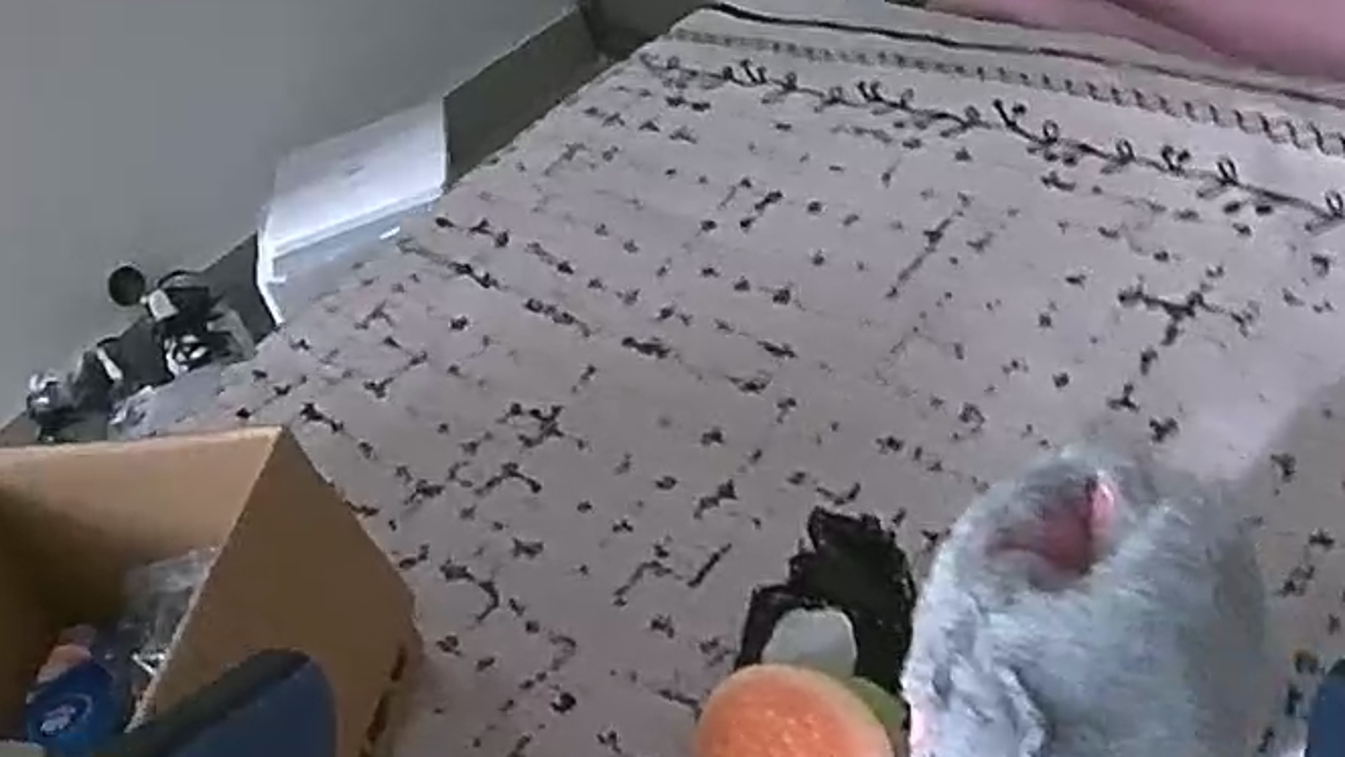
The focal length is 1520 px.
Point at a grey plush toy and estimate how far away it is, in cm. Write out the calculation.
Pixel: (1094, 680)
Edge pixels: (910, 655), (1269, 638)
Apparent span = sqrt((1269 - 910)^2 + (655 - 638)^2) = 359 px
Real span ≈ 8.2 cm
Depth = focal length * real span / apparent span = 1520 * 8.2 / 359 = 34.7 cm
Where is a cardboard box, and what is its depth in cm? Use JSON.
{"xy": [23, 542], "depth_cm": 46.0}
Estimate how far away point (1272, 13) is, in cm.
62.6
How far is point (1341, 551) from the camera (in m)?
0.387
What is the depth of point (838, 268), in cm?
54.8
